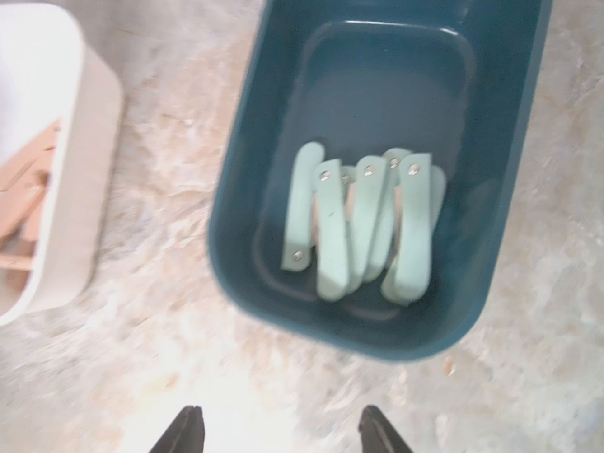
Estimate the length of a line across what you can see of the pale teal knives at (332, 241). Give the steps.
True size ~ 9.9 cm
Endpoints: (331, 160), (334, 300)
Size in the image = sqrt((334 - 331)**2 + (300 - 160)**2) = 140 px
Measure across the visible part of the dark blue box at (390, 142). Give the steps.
True size ~ 16.8 cm
Endpoints: (239, 106), (517, 172)
Size in the image = sqrt((517 - 239)**2 + (172 - 106)**2) = 286 px
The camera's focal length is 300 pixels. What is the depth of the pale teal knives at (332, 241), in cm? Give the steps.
Depth = focal length * true size / size in the image = 300 * 9.9 / 140 = 21.2 cm
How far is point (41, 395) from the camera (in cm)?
29.9
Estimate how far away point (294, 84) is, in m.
0.260
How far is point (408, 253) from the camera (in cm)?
21.2
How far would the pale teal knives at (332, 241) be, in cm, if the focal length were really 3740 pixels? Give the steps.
Depth = focal length * true size / size in the image = 3740 * 9.9 / 140 = 264.5 cm
